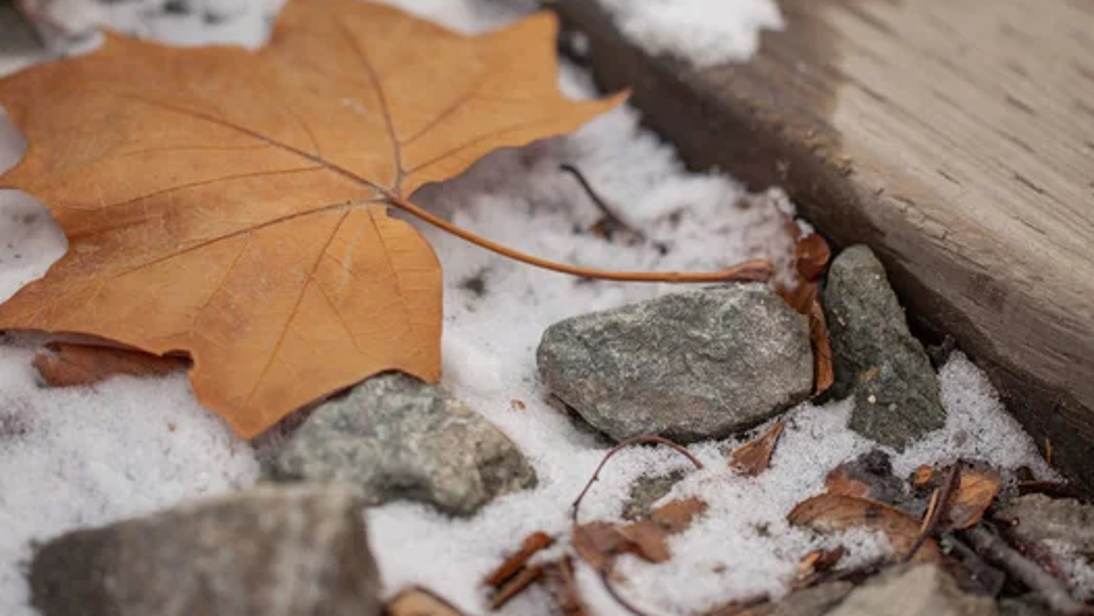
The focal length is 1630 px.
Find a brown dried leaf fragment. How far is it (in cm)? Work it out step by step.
Position in the image: (864, 519)
Edges: (795, 506), (936, 544)
Apparent size = √((936 − 795)² + (544 − 506)²) = 146 px
Real size ≈ 3.2 cm
Depth = focal length × real size / apparent size = 1630 × 3.2 / 146 = 35.7 cm
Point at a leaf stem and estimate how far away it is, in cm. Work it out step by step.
Position in the image: (595, 273)
Edges: (392, 202), (762, 281)
Apparent size = √((762 − 392)² + (281 − 202)²) = 378 px
Real size ≈ 9.3 cm
Depth = focal length × real size / apparent size = 1630 × 9.3 / 378 = 40.1 cm
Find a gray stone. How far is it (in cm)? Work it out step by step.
Position in the image: (681, 363)
Edges: (541, 375), (810, 352)
Apparent size = √((810 − 541)² + (375 − 352)²) = 270 px
Real size ≈ 6.2 cm
Depth = focal length × real size / apparent size = 1630 × 6.2 / 270 = 37.4 cm
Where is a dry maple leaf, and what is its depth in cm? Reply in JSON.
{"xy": [271, 190], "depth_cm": 38.6}
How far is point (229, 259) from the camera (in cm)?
37.1
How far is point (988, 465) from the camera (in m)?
0.370
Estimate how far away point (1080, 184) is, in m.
0.402
